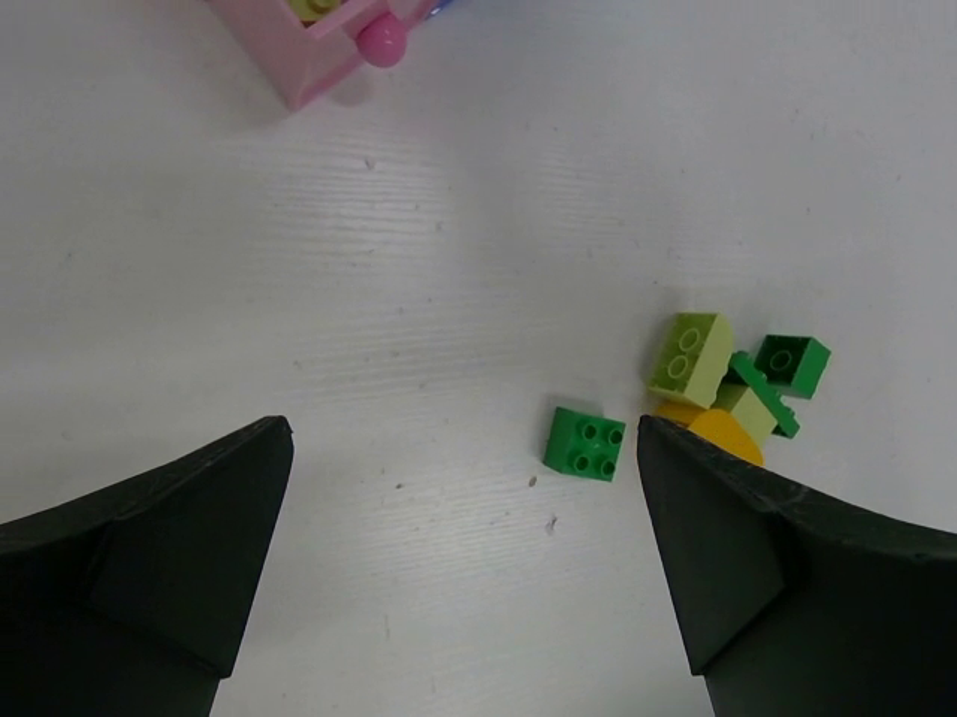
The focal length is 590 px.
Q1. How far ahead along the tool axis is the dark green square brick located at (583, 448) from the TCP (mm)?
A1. About 69 millimeters

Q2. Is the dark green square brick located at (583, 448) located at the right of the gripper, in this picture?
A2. Yep

